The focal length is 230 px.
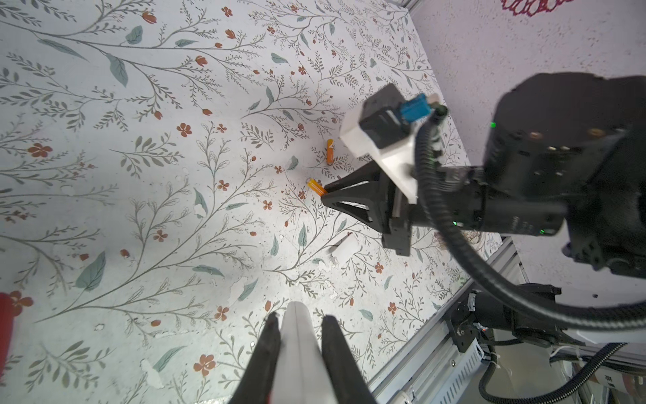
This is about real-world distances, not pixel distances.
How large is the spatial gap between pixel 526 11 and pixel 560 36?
0.094 meters

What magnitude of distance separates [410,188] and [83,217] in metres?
0.305

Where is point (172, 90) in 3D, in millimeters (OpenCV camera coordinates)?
(-166, -130, 287)

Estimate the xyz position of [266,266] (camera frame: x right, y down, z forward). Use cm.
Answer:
(-4.8, 8.0, 29.0)

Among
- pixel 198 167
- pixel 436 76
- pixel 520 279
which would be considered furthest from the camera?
pixel 436 76

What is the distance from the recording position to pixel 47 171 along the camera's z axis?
211 millimetres

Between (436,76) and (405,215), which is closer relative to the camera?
(405,215)

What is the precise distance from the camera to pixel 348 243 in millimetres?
353

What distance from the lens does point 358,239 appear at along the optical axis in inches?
14.72

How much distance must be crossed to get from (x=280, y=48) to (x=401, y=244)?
1.189ft

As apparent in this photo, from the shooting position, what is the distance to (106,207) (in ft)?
0.743

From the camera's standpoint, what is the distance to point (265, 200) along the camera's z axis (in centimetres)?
31.2

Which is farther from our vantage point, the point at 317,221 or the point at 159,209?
the point at 317,221

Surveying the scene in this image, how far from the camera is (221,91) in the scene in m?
0.319

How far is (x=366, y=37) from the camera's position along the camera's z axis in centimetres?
54.2

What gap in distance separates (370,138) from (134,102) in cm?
26.9

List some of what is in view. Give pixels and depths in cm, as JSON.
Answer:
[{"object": "remote", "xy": [298, 352], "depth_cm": 6.9}]

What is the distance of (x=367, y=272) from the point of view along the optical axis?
368 mm
